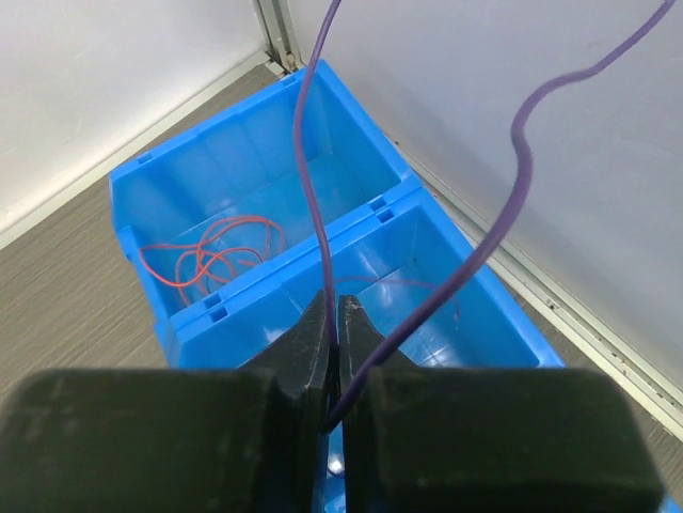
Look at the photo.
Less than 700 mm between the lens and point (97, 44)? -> Yep
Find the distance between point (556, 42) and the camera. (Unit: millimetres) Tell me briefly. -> About 250 mm.
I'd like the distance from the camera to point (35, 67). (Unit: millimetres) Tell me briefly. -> Estimated at 390 mm.
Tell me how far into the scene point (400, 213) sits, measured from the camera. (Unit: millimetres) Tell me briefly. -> Around 299 mm.
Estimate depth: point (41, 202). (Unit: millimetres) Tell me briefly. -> Somewhere near 478 mm.
